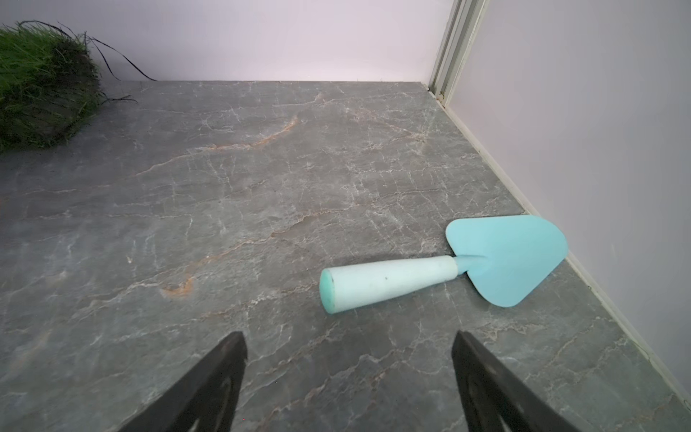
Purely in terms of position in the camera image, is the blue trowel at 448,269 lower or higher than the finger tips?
In the camera image, the blue trowel at 448,269 appears higher than the finger tips.
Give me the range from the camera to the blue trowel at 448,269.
The camera's distance to the blue trowel at 448,269 comes out to 182 mm.
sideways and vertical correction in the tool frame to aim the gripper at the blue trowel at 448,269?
Aligning the claw with the blue trowel at 448,269 in the end effector's frame takes 75 mm right and 30 mm down.
